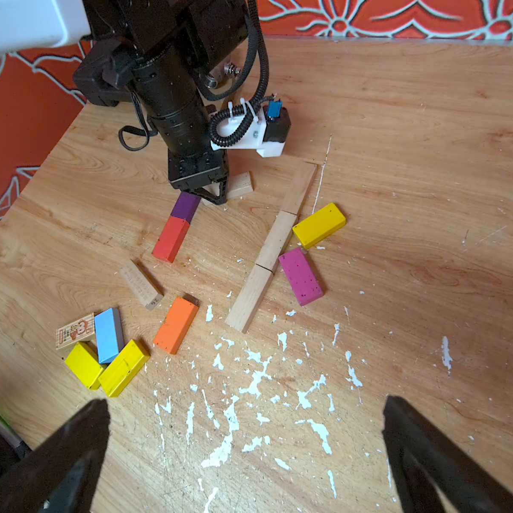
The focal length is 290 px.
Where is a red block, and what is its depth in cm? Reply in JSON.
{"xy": [174, 232], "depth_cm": 41.2}
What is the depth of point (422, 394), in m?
0.273
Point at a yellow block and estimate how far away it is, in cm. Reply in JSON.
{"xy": [328, 219], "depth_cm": 35.5}
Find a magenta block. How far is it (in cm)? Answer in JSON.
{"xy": [305, 285], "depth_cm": 33.0}
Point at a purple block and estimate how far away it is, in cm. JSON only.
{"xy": [185, 205], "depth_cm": 42.5}
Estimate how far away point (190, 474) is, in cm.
29.9
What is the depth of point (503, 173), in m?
0.334
